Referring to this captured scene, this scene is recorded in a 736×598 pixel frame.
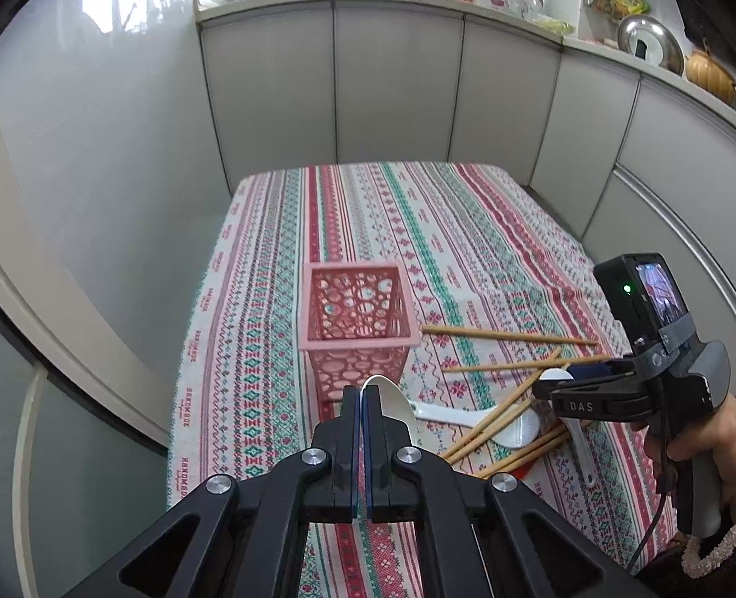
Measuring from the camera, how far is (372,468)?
75 millimetres

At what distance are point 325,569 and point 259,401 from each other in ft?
0.535

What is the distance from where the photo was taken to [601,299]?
0.364m

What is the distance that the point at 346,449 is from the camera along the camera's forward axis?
8.2cm

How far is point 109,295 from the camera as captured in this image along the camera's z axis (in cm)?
35.9

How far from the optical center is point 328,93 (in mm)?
802

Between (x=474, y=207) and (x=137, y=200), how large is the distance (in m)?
0.629

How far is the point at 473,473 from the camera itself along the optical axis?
223 millimetres

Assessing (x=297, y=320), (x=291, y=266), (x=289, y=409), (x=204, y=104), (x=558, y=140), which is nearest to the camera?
(x=289, y=409)

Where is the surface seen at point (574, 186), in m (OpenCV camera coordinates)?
(0.744, -0.417, 0.865)

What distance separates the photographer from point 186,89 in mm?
573

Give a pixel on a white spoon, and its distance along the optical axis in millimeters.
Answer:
[393, 397], 143 millimeters

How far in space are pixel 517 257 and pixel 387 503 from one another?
434mm

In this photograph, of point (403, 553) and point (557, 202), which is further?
point (557, 202)

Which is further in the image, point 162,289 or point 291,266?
point 162,289

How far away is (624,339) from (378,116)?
92.7 cm

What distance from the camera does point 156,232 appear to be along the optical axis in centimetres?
51.6

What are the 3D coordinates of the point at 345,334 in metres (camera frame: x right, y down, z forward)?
(-0.021, 0.034, 0.293)
